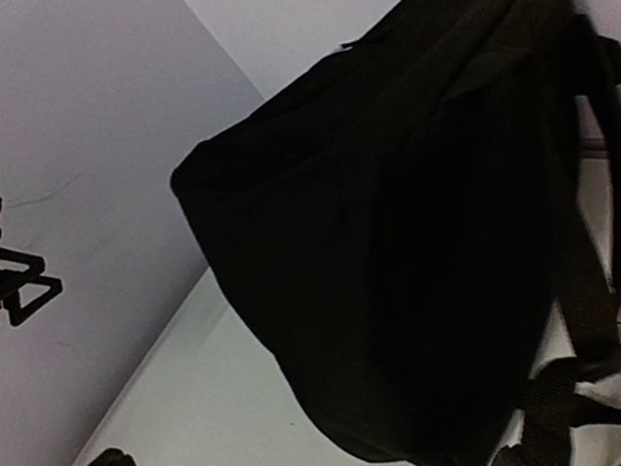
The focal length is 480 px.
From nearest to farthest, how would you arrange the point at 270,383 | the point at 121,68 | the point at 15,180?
the point at 270,383, the point at 15,180, the point at 121,68

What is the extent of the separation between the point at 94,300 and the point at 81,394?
153 millimetres

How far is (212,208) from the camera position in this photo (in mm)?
208

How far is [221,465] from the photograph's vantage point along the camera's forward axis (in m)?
0.465

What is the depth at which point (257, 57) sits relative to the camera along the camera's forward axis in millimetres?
738

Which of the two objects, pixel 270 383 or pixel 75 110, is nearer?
pixel 270 383

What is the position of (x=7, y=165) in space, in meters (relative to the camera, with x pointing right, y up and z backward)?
(-0.421, 0.094, -0.569)

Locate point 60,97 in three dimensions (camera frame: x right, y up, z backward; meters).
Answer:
(-0.361, 0.194, -0.606)

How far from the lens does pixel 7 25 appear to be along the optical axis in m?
0.539

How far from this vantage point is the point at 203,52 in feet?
2.453

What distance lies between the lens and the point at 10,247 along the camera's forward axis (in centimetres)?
58.0

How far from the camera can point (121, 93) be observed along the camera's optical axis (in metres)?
0.666

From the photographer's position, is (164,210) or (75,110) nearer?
(75,110)

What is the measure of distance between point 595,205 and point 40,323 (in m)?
0.719

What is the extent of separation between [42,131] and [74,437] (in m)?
0.470

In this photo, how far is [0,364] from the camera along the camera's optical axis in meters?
0.575

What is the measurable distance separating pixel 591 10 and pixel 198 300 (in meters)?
0.638

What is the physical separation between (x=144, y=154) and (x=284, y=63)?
25.9 cm

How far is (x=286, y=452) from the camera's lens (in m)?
0.431

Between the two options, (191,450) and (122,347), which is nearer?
(191,450)

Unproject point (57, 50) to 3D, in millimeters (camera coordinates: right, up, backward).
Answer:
(-367, 264, -593)

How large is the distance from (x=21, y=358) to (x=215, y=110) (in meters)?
0.501

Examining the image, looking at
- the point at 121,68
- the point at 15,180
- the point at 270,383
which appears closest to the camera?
the point at 270,383
